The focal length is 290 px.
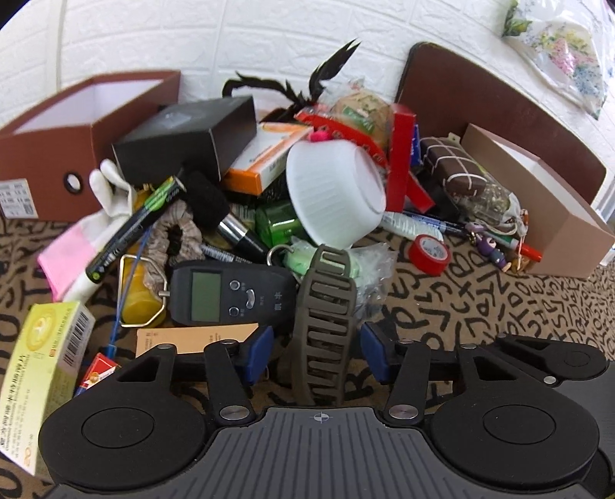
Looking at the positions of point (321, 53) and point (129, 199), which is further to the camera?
point (321, 53)

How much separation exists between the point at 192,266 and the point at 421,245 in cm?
22.6

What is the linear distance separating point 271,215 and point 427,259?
0.16m

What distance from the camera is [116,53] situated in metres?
0.29

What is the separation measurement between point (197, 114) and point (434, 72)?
16.63 inches

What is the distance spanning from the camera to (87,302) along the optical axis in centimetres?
16.5

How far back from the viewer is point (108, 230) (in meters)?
0.20

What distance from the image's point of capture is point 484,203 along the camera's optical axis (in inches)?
12.65

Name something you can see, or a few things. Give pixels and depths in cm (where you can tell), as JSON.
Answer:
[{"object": "low brown box lid", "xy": [538, 215], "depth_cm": 31.9}, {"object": "red tape roll", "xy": [429, 253], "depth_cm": 28.4}, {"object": "yellow-green medicine carton", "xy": [42, 369]}, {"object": "open brown cardboard box", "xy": [58, 169]}, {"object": "olive-grey slotted rubber strap", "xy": [323, 319], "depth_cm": 16.1}, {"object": "black rectangular box", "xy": [188, 142], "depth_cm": 17.7}]

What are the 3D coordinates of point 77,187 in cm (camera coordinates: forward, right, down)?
(18.8, -22.3, -6.7)

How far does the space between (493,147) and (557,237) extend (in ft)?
0.67

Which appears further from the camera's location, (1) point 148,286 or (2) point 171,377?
(1) point 148,286

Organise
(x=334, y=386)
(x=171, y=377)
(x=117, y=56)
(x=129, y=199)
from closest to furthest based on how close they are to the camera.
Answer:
1. (x=171, y=377)
2. (x=334, y=386)
3. (x=129, y=199)
4. (x=117, y=56)

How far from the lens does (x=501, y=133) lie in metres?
0.48

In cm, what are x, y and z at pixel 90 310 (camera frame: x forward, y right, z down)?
(16.2, -17.1, 3.8)

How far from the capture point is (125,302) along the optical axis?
0.16 metres

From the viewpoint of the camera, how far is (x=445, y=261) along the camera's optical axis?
0.28 m

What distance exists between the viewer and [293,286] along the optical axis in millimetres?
199
